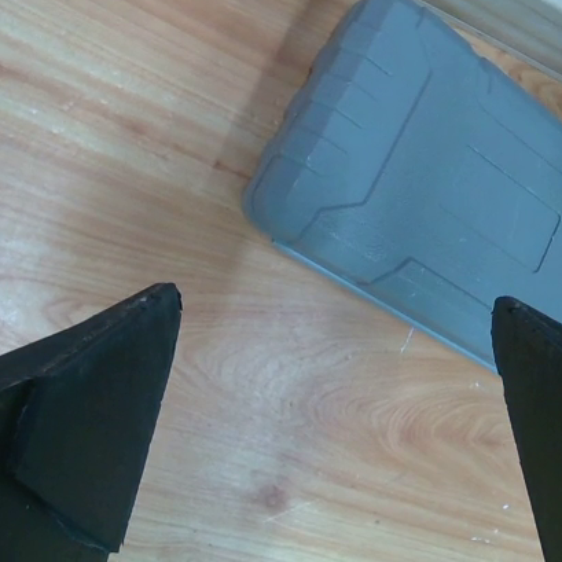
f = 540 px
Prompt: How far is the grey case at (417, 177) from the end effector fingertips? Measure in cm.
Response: 9.5 centimeters

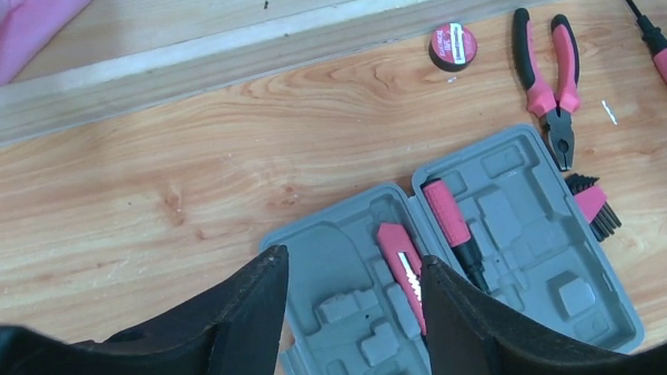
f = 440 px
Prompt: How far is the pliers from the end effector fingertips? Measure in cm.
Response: 31.1 centimeters

